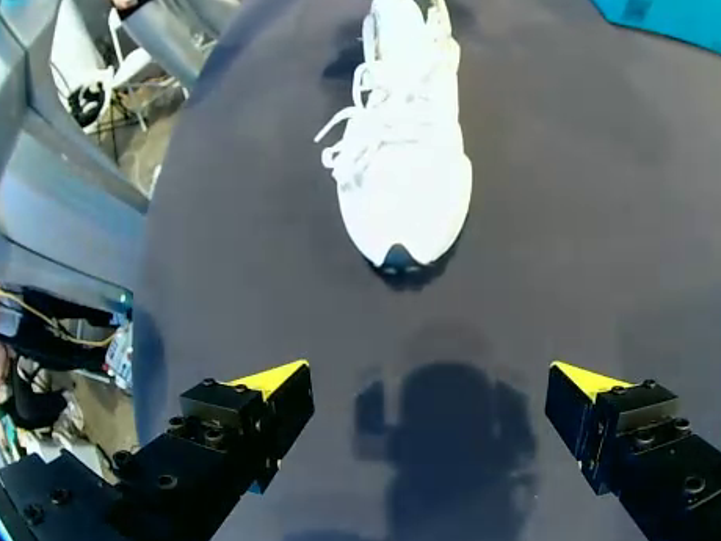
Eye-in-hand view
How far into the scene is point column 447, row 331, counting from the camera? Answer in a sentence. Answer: The distance from the camera to point column 447, row 331 is 24.0 cm.
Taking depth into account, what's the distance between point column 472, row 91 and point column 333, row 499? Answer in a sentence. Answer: Between point column 472, row 91 and point column 333, row 499, the distance is 40.6 cm.
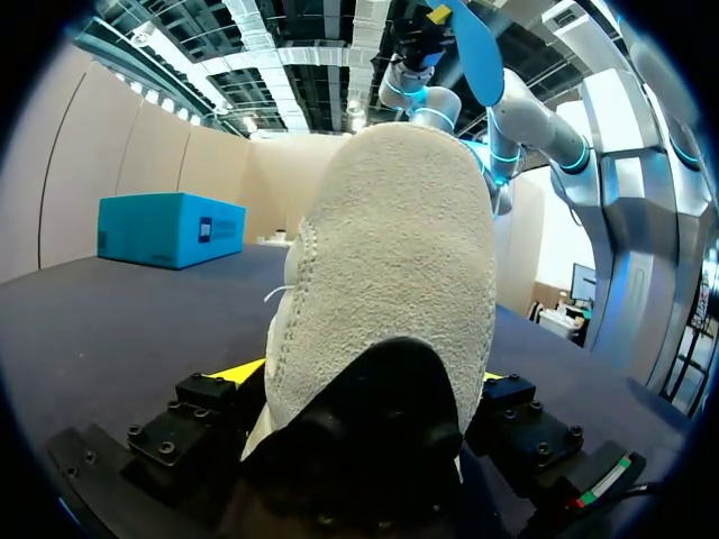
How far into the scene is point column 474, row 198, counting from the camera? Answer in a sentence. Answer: The distance from the camera to point column 474, row 198 is 6.2 cm.
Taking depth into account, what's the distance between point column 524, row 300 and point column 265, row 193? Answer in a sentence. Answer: Between point column 524, row 300 and point column 265, row 193, the distance is 324.2 cm.
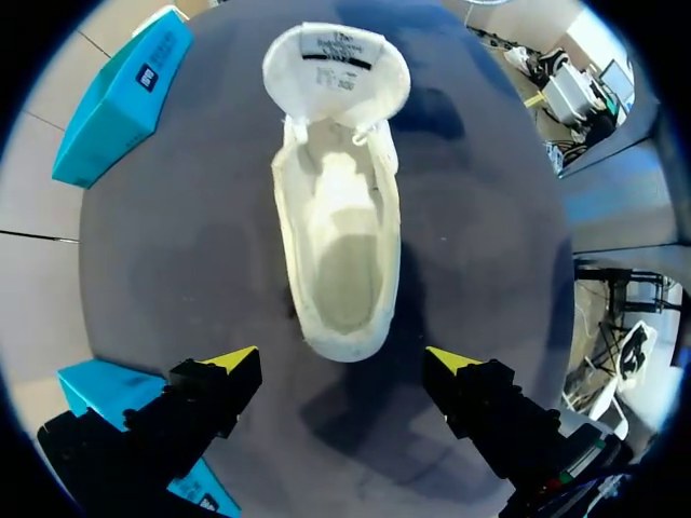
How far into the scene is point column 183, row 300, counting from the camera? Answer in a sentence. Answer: The distance from the camera to point column 183, row 300 is 23.5 cm.
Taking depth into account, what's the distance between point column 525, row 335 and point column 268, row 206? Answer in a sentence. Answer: Between point column 525, row 335 and point column 268, row 206, the distance is 35.4 cm.
